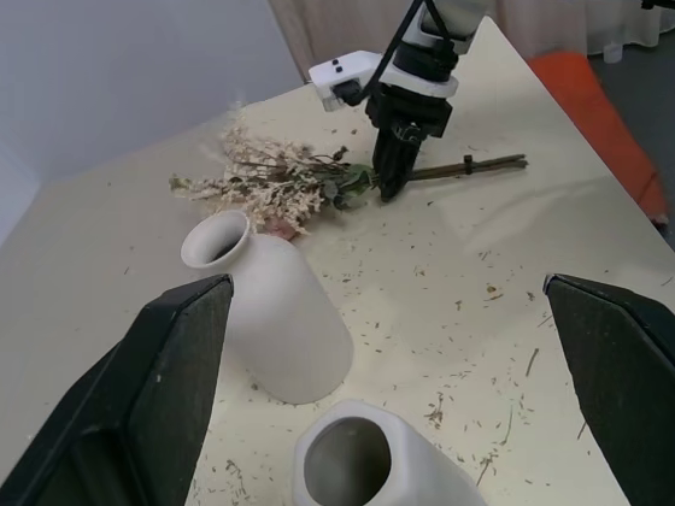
Prompt: Depth estimate for the point at (80, 395), please. Roughly is fine. Don't use digits.
Response: six centimetres

Prompt: So how far away from us is the point at (442, 275) in this picture? Roughly is fine. Don't use digits.
Response: thirty-six centimetres

Prompt: How far away does the point at (461, 300) sit from the point where this was shot? Roughly is fine. Don't use digits.
Response: thirty-three centimetres

Prompt: In the actual world, the point at (333, 227) is how far from the point at (442, 275)? Roughly is fine. Don't use digits.
Response: thirteen centimetres

Prompt: Tell me which of the point at (333, 227) and the point at (292, 23) is more distant from the lens.
Response: the point at (292, 23)

Prompt: How far from the point at (461, 300) is the point at (518, 304)? Roughly is fine. Don't use digits.
Response: four centimetres

Prompt: For this image, determine the depth of the point at (301, 37). Roughly is fine. Don't use digits.
Response: one hundred eighteen centimetres

Prompt: dist the point at (301, 37) to the point at (80, 395)? Roughly is fine. Don't use digits.
Response: one hundred twenty-five centimetres

